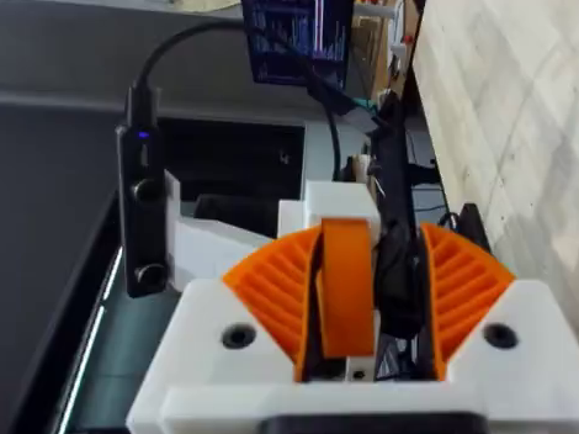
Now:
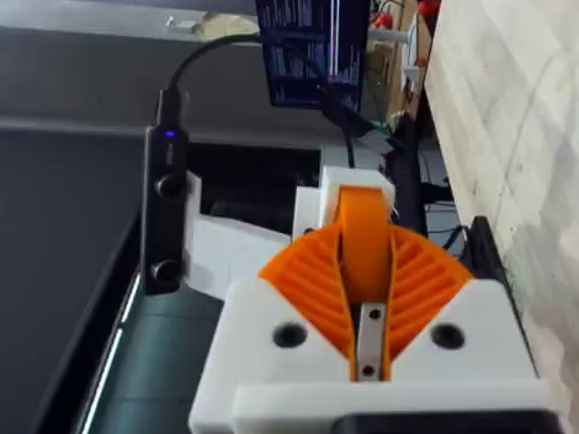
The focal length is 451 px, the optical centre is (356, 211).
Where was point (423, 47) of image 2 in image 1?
[410, 23]
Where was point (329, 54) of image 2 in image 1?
[314, 30]
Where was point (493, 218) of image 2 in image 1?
[483, 206]
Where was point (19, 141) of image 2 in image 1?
out of view
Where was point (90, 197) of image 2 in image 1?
[67, 175]
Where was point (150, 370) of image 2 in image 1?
[134, 348]
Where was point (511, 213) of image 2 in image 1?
[503, 203]
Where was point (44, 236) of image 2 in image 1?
[20, 214]
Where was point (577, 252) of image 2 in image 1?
[570, 246]
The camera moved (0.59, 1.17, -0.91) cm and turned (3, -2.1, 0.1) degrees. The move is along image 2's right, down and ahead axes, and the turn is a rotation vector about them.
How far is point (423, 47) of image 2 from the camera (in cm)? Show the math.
Same point in image 1: (410, 23)
Lens distortion: small
Without the rotation = (410, 23) rotated by (-3, 2.1, -0.1) degrees = (425, 49)
Parallax in x = 425 − 423 = 2 px, too small to triangulate
Depth by eye ≈ 146.7 cm
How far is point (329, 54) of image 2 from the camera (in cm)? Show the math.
Same point in image 1: (314, 30)
Lens distortion: small
Without the rotation = (314, 30) rotated by (-3, 2.1, -0.1) degrees = (331, 57)
Parallax in y = 57 − 54 = 3 px, too small to triangulate
Depth by eye ≈ 164.9 cm
